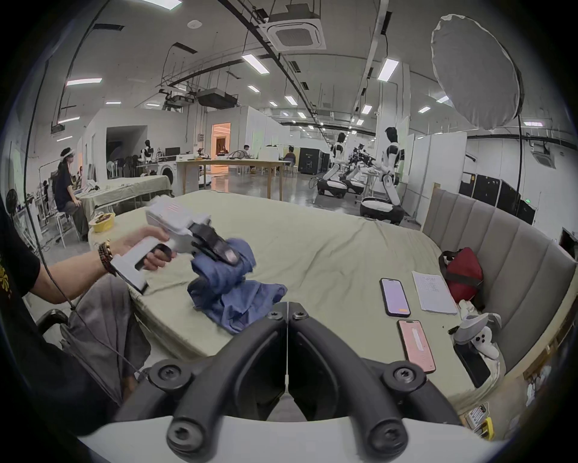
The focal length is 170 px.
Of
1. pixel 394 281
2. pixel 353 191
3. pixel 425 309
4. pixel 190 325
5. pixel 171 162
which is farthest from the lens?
pixel 353 191

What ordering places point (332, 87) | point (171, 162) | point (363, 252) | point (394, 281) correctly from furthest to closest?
point (332, 87) > point (171, 162) > point (363, 252) > point (394, 281)

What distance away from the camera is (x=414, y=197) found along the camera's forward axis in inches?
113.39

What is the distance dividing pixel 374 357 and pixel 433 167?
3.376 meters

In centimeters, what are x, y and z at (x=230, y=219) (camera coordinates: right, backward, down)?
(-31.5, -88.3, -6.7)

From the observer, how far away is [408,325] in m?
0.328

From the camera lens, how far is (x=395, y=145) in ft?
6.431

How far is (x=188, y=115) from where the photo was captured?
5.849 meters

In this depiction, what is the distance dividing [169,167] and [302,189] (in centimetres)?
325.9

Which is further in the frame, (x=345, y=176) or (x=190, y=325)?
(x=345, y=176)

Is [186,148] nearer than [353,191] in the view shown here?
No

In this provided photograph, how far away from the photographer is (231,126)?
20.725 ft

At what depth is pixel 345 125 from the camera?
707.9 cm

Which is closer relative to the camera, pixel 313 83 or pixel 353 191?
pixel 353 191

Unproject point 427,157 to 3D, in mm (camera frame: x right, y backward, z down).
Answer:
(2637, -2333, -1414)

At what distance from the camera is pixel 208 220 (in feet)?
1.191

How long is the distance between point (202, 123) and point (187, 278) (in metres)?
8.707

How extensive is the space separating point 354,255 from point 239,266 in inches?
19.13

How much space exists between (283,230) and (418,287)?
62.4cm

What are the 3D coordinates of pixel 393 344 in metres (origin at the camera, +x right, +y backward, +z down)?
(0.243, -0.290, 0.262)

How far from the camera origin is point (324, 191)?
390.9 cm

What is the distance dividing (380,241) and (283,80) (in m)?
8.359

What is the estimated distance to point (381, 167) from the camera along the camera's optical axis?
2099 millimetres
